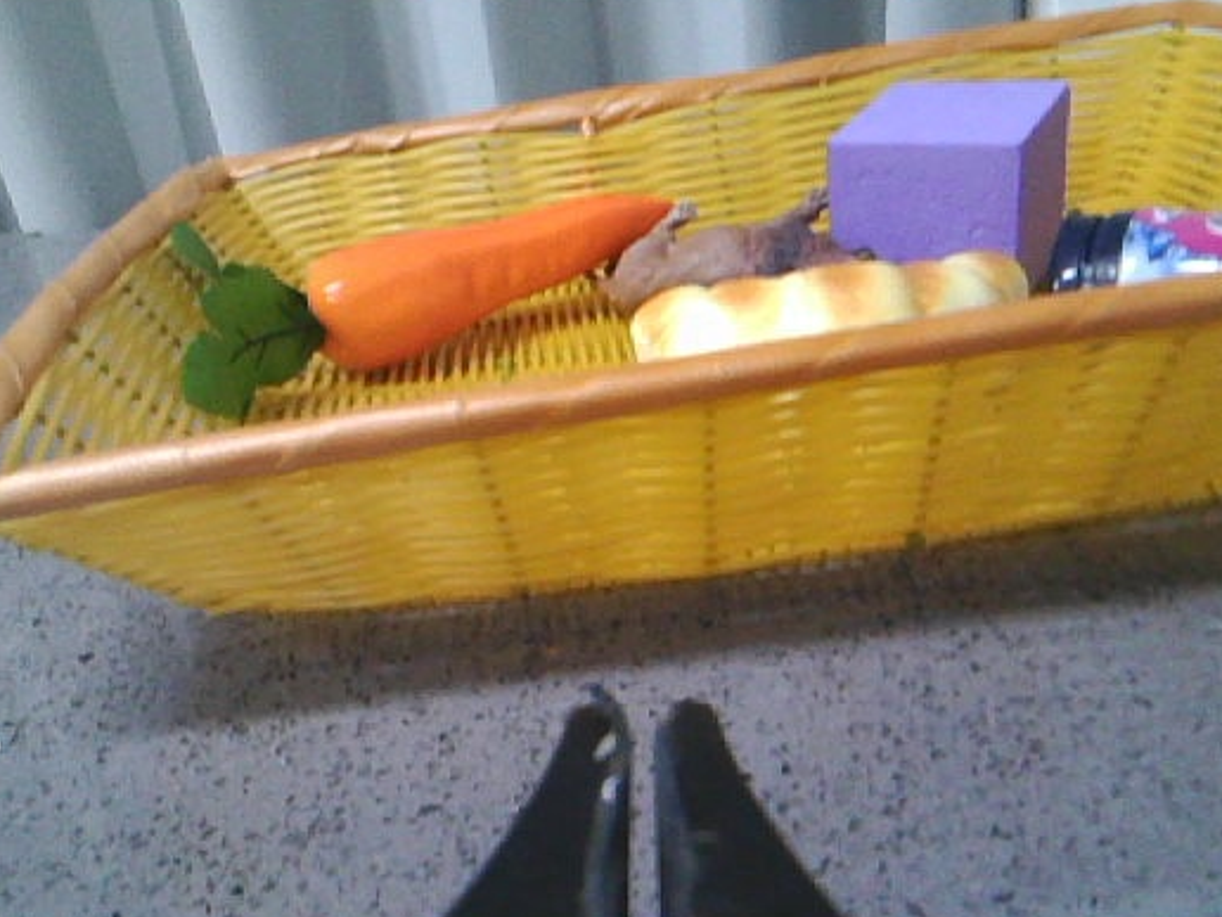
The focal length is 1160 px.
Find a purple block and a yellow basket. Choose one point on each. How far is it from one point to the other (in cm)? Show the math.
Purple block: pixel (946, 164), depth ≈ 35.2 cm
Yellow basket: pixel (524, 460), depth ≈ 22.1 cm
Difference across the image ≈ 14.7 cm
Depth difference = 35.2 - 22.1 = 13.1 cm
Straight-line distance = √(difference across the image² + depth difference²) = √(14.7² + 13.1²) = 19.7 cm
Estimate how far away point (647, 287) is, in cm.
39.2
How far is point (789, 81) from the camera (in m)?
0.45
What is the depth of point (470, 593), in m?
0.26
